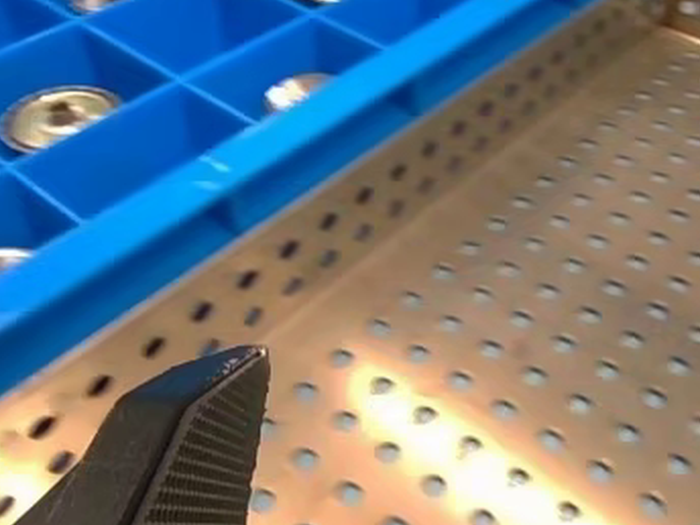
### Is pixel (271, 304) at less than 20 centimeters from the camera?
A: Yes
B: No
B

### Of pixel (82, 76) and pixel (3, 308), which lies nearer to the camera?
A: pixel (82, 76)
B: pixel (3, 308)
B

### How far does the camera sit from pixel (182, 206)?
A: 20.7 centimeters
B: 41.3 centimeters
A

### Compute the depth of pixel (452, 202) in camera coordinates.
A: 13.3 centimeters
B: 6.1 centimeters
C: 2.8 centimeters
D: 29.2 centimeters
D

